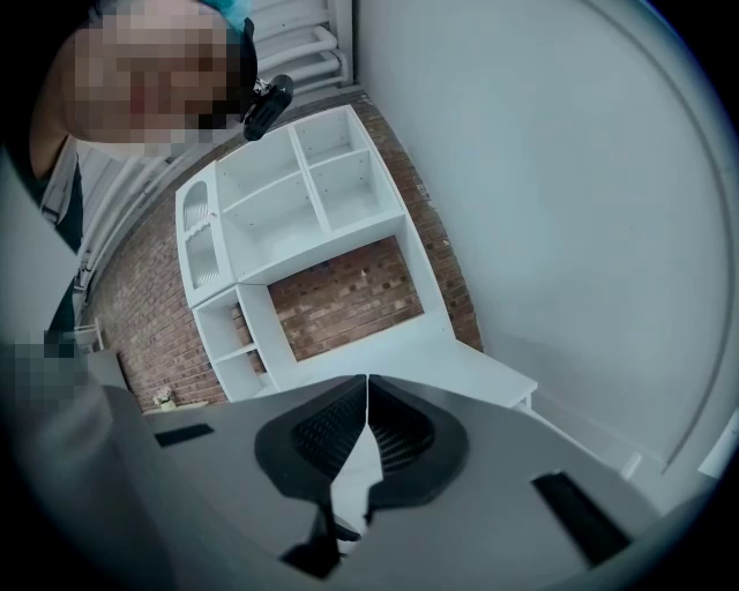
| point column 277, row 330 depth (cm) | 73.8 |
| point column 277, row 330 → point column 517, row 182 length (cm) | 108.3 |
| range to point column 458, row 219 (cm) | 76.1 |
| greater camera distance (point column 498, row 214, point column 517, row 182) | point column 498, row 214 |
